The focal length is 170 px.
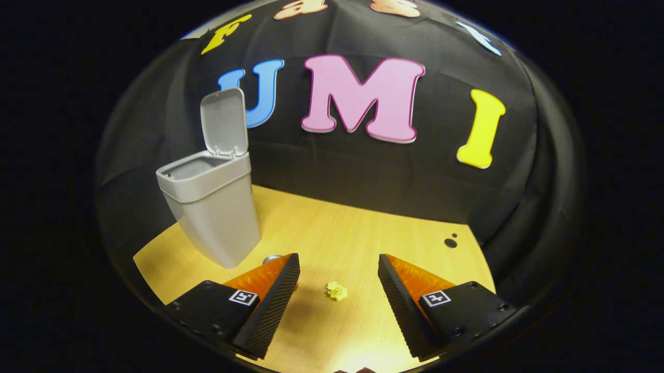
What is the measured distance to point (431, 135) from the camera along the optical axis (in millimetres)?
402

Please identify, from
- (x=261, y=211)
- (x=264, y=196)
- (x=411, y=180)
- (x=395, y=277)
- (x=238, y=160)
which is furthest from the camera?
(x=264, y=196)

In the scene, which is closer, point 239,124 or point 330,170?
point 239,124

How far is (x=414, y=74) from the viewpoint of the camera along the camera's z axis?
0.311 metres

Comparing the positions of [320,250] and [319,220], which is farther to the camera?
[319,220]

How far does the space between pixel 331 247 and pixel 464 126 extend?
0.574 metres

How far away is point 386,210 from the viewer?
1.992 ft

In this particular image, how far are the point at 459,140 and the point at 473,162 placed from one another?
4.10 inches

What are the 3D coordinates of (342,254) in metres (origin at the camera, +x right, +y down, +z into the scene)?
(0.021, 0.194, 0.424)

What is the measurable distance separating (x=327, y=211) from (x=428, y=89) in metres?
0.571

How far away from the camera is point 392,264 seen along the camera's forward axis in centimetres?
12.1

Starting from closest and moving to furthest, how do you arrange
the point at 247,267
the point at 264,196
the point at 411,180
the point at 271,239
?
the point at 247,267, the point at 271,239, the point at 411,180, the point at 264,196

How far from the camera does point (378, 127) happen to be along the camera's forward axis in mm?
432

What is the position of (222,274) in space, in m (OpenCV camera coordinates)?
(-0.292, 0.246, 0.305)

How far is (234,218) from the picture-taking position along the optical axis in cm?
32.2

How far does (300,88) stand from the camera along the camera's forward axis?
41.5 cm

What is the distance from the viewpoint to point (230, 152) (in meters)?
0.349

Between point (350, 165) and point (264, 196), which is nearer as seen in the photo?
point (350, 165)

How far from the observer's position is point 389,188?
1.803 ft

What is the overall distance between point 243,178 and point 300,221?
271 mm

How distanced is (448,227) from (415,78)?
0.614 meters

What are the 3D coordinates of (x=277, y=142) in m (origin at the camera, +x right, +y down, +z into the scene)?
(-0.206, -0.200, 0.550)

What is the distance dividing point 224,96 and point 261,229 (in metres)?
0.452
